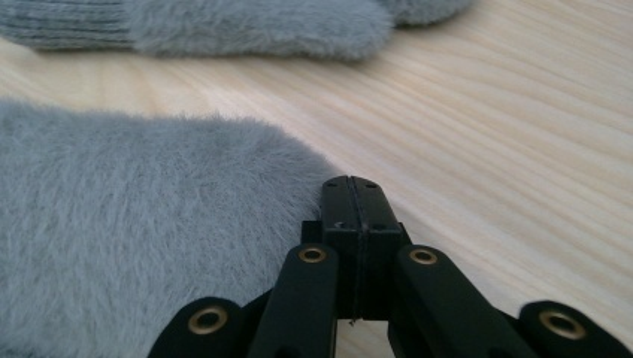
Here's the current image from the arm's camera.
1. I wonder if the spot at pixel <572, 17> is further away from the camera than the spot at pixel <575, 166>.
yes
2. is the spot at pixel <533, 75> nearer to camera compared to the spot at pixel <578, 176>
no
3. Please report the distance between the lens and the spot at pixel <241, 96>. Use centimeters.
approx. 14.7 cm
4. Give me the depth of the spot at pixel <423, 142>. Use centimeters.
approx. 13.7 cm
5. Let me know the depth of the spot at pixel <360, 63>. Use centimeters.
approx. 15.5 cm
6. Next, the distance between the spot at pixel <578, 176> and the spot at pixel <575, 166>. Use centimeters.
approx. 0.5 cm
